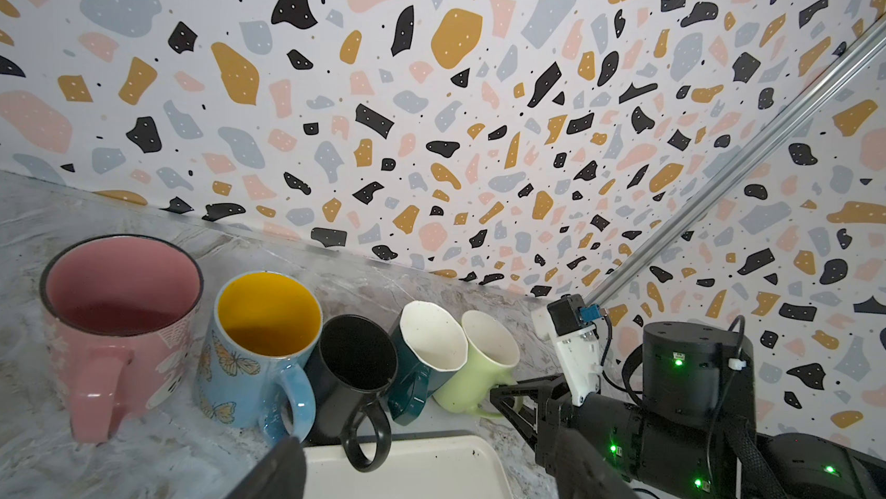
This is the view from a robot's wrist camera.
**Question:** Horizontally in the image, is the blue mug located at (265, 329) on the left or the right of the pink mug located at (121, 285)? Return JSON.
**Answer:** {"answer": "right"}

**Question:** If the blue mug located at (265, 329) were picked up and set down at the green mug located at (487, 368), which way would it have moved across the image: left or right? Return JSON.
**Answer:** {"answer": "right"}

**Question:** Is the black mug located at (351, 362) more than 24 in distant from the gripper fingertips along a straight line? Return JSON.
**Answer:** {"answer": false}

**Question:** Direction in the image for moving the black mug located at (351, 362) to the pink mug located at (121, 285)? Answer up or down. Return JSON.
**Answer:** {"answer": "up"}

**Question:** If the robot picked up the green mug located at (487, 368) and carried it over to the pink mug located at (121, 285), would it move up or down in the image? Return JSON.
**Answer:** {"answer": "up"}

